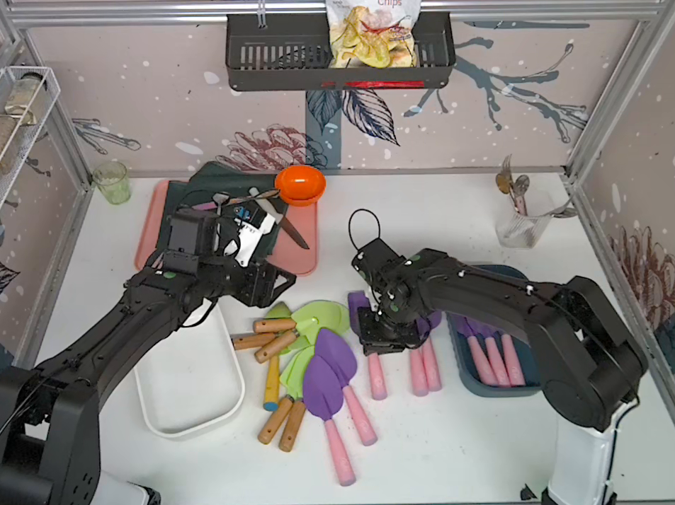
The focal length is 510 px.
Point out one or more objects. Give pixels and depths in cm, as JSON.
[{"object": "orange plastic bowl", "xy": [297, 184], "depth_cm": 115.0}, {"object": "clear glass with cutlery", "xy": [517, 229], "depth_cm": 105.3}, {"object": "small green glass cup", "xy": [112, 176], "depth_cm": 118.0}, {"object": "green shovel yellow handle", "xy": [270, 401], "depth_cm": 84.8}]
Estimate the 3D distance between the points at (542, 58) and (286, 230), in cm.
65.3
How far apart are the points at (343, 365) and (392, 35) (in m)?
0.582
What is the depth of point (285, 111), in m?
1.158
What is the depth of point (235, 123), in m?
1.182
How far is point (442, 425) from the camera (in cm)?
87.2
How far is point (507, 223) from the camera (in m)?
1.050
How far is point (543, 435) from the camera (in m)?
0.860
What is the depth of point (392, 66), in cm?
88.9
